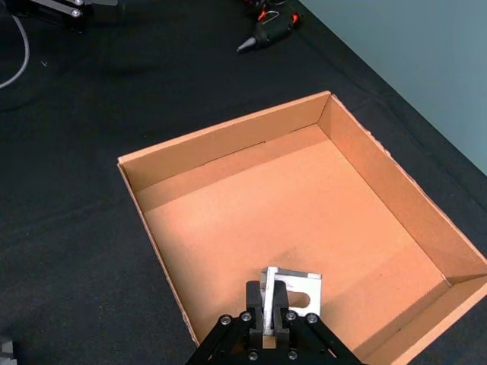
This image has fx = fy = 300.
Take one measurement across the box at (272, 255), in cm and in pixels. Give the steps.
Real span ~ 20.7 cm
Edge pixels: (176, 297), (422, 191)
Span in pixels = sqrt((422 - 176)**2 + (297 - 191)**2) = 268 px
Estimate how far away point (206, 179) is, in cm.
26.0
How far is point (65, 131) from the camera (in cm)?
26.6
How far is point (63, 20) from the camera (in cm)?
21.9
